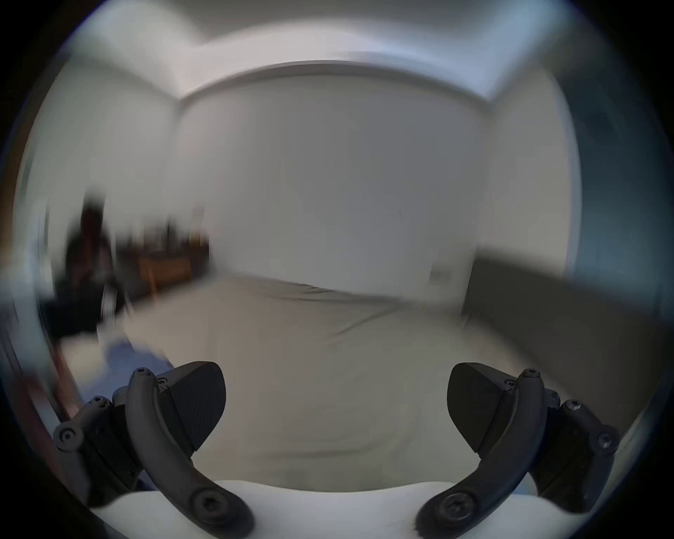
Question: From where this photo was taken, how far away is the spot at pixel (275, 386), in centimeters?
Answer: 54.4

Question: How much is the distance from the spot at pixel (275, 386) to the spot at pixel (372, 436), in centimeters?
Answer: 33.2

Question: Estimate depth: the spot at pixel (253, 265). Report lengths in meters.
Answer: 1.616

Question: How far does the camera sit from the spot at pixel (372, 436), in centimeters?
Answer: 38.3

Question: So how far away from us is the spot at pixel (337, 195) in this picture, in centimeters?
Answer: 138.2

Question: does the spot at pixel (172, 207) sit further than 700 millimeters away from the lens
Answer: yes

